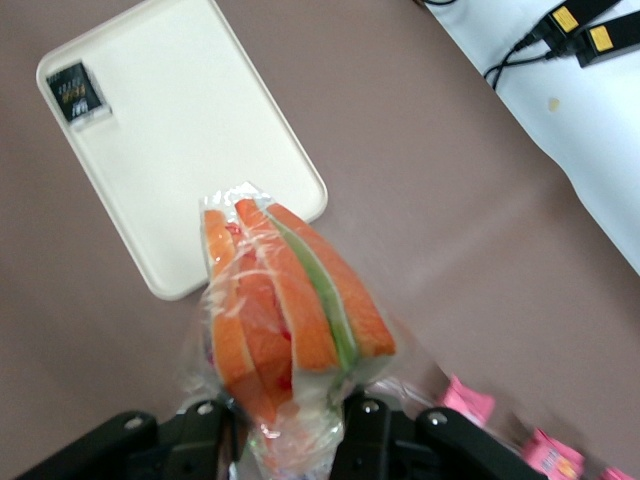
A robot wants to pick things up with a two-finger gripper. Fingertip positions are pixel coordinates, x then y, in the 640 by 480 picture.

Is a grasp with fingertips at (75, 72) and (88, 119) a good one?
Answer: No

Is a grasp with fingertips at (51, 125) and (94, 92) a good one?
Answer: No

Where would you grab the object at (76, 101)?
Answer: [[58, 110], [107, 85]]

